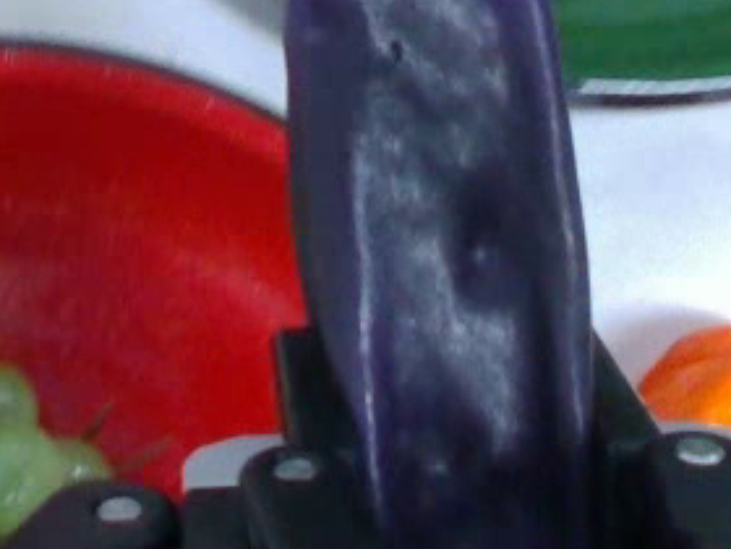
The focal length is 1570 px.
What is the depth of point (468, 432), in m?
0.16
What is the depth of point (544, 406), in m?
0.16
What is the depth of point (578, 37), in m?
0.31
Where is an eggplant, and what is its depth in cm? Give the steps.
Location: (421, 129)
Opposite edges: (289, 146), (567, 112)
Size in pixels = sqrt((567 - 289)^2 + (146 - 112)^2) = 280 px
Actual size ≈ 2.9 cm
Depth = focal length * actual size / size in pixels = 1570 * 2.9 / 280 = 16.3 cm
